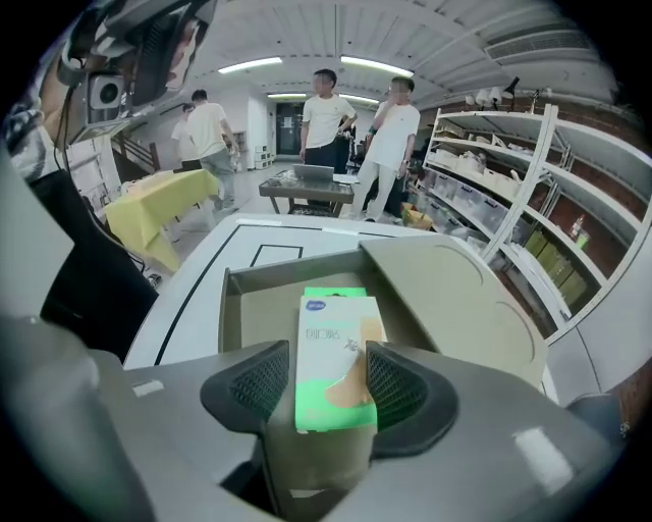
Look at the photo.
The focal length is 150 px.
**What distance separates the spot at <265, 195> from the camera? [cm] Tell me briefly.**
Its depth is about 92 centimetres.

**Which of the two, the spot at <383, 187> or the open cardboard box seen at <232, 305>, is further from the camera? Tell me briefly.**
The spot at <383, 187> is the more distant one.

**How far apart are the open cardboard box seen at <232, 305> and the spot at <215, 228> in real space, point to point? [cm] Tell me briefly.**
It comes to 21 centimetres.

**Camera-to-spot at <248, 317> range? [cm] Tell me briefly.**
Looks like 14 centimetres.

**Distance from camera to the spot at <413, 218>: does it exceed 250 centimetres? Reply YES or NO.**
NO

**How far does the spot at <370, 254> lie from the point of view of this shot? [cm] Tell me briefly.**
16 centimetres from the camera.

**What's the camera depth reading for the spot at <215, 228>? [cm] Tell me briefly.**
About 26 centimetres.

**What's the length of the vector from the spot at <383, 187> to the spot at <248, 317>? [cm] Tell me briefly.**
That's roughly 181 centimetres.

